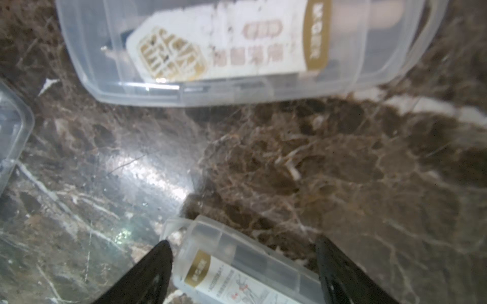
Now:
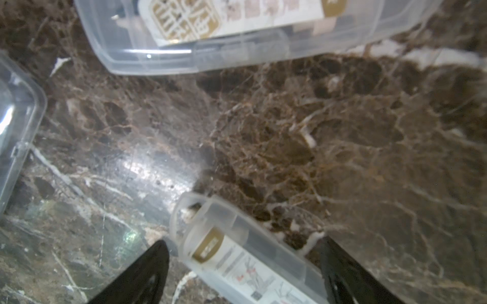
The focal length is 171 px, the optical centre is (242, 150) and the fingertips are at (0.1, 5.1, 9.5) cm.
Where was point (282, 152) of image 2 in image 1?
[267, 182]
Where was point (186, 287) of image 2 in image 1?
out of view
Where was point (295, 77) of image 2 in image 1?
[281, 113]
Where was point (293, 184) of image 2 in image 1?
[278, 213]
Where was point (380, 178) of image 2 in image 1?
[361, 212]
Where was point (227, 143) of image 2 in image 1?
[215, 171]
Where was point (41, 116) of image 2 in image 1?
[29, 133]
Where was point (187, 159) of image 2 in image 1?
[175, 184]
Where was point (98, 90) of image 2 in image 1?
[86, 112]
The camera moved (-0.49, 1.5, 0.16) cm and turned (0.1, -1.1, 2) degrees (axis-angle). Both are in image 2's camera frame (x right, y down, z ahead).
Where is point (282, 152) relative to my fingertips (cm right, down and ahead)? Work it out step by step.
Match in image 1: (267, 182)
Lens distortion: small
Without the rotation = (267, 182) rotated by (-0.1, 1.1, -2) degrees = (271, 181)
Disparity in y = 181 - 152 = 29 px
Pixels from centre = 181 - 150 = 31 px
Depth = (focal length × move down - pixels from centre × move ahead) / disparity = (171 × 1.5 - 31 × 0.16) / 29 = (256.5 - 4.96) / 29 = 251.54 / 29 = 8.7 cm
Right of the camera = (x - centre x) × depth / focal length = (282 - 242) × 8.7 / 171 = 2.0 cm
Down from the camera = (y - centre y) × depth / focal length = (152 - 150) × 8.7 / 171 = 0.1 cm
From the fingertips = (right, down, depth) - fingertips = (2.0, 0.1, 8.7) - (0.1, 5.1, 9.5) = (1.9, -5.0, -0.8) cm
Would the fingertips close on that exact spot? no
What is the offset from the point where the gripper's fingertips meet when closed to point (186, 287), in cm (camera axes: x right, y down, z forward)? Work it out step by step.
Match in image 1: out of view, so can't triangulate
Depth ≈ 12.7 cm
Right of the camera ≈ -4.2 cm
Down from the camera ≈ 9.5 cm
From the fingertips = (right, down, depth) - fingertips = (-4.2, 9.5, 12.7) - (0.1, 5.1, 9.5) = (-4.3, 4.4, 3.2) cm
Would the fingertips close on that exact spot? no
